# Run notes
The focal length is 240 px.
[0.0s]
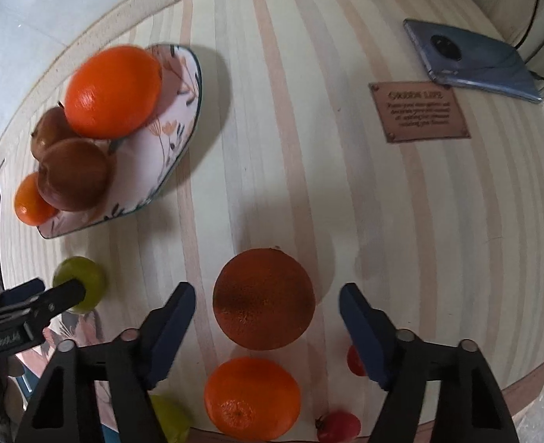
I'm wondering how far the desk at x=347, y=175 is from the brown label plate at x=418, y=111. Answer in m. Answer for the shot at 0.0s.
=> 0.075 metres
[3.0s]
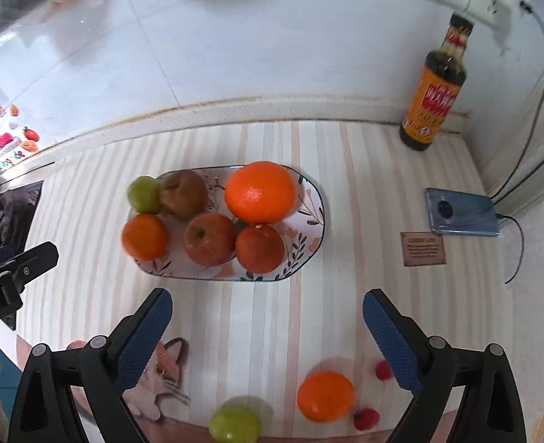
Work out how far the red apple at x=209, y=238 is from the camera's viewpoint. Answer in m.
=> 0.251 metres
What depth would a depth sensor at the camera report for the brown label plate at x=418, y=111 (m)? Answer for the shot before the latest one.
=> 0.135 metres
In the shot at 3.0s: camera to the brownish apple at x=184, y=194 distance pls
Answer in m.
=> 0.281 metres
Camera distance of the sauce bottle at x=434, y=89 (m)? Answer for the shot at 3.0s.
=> 0.235 metres
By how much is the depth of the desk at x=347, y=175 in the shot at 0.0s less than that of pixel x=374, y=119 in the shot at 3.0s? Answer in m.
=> 0.227 metres
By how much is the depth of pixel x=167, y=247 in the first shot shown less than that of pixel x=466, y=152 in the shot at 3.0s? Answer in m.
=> 0.173 metres
